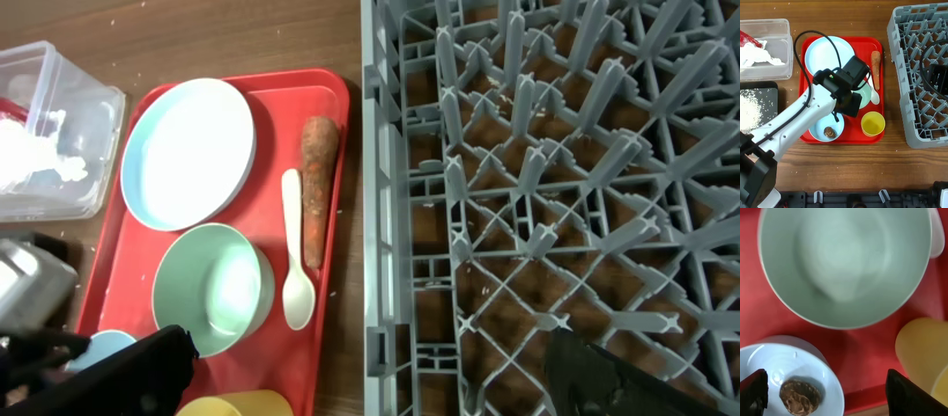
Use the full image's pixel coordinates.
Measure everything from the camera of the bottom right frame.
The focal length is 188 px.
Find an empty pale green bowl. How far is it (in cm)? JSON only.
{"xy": [844, 263], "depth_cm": 17.5}
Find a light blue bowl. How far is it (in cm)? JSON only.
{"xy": [775, 381], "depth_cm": 19.4}
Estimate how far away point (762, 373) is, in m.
0.089
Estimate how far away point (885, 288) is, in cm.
16.2
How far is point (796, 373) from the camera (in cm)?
19.0
